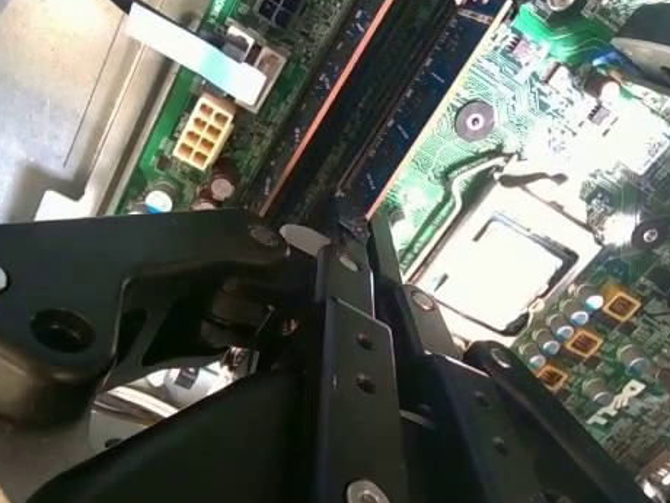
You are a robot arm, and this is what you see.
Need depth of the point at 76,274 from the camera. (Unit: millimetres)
78mm
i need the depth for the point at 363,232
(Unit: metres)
0.145m
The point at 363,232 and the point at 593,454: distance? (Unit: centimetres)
7.2cm
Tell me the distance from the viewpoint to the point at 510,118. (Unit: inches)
6.7in
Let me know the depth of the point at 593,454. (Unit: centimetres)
9.8cm
